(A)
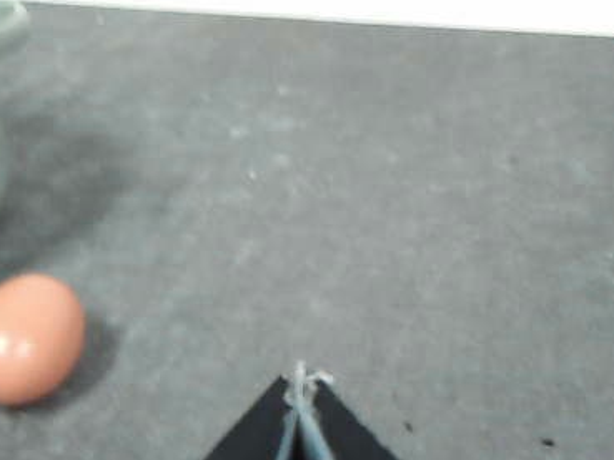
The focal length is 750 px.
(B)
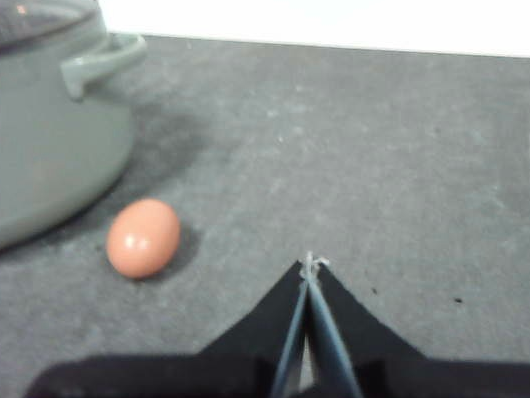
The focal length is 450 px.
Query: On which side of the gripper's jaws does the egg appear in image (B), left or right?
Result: left
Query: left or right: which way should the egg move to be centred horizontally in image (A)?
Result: right
